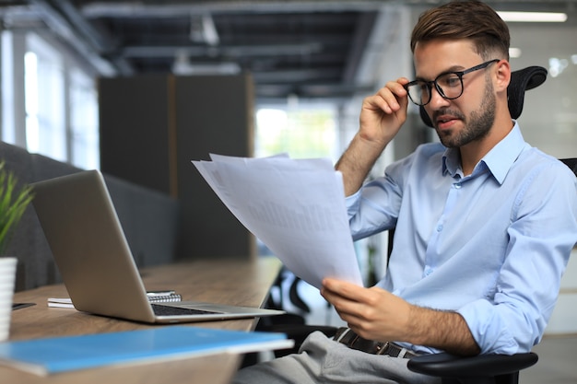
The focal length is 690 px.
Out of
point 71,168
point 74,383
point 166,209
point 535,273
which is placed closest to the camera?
point 74,383

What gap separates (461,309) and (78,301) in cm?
70

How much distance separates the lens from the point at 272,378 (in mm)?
1242

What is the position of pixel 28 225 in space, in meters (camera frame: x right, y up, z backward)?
(-0.76, -0.10, -2.01)

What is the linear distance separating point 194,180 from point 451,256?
3.56m

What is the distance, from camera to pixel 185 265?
3.56 meters

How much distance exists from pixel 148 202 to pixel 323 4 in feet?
14.7

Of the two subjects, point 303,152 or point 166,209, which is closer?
point 166,209

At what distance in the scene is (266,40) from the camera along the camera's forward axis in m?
11.1

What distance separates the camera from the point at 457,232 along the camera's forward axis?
1458mm

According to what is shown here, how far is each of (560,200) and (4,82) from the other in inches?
318

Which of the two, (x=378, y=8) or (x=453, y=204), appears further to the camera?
(x=378, y=8)

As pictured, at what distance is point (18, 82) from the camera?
8609 mm

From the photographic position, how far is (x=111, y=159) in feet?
15.9

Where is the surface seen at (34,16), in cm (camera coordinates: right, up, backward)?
(-312, 216, -848)

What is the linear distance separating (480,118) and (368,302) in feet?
1.91

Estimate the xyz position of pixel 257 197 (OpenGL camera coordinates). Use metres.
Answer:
(-0.05, -0.01, -1.13)

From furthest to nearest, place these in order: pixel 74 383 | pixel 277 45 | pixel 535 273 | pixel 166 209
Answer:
pixel 277 45
pixel 166 209
pixel 535 273
pixel 74 383

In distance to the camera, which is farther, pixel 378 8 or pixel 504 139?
pixel 378 8

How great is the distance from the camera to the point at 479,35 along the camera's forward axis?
1.48 meters

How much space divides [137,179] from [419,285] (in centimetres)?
367

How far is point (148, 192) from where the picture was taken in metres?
3.71

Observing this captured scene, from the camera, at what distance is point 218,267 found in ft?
11.0
